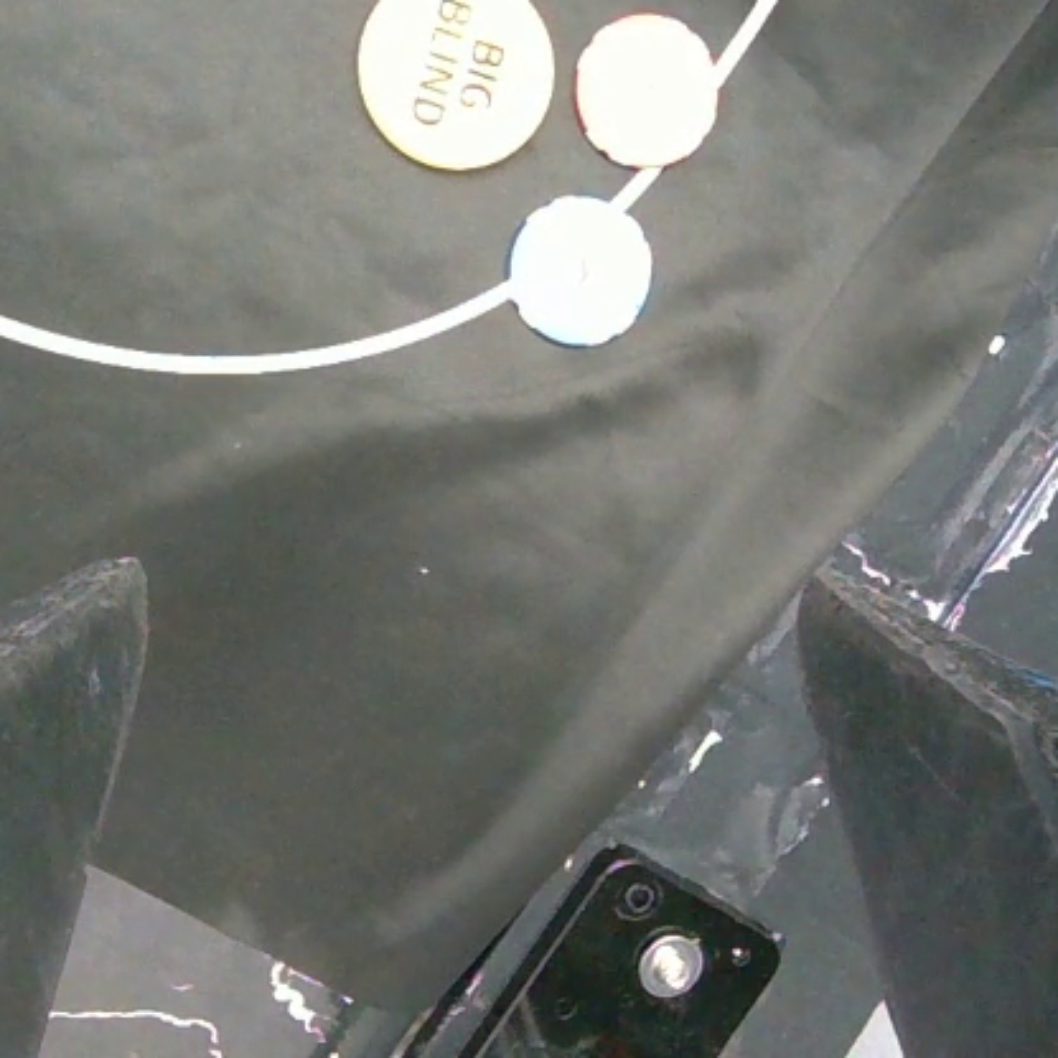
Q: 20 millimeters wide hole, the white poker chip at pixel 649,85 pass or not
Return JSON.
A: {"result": false}
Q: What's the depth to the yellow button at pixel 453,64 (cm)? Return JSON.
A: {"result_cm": 28.2}
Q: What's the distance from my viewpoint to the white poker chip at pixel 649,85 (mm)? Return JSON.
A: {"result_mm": 294}
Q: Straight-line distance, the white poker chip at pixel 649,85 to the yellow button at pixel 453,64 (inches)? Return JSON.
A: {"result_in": 2.1}
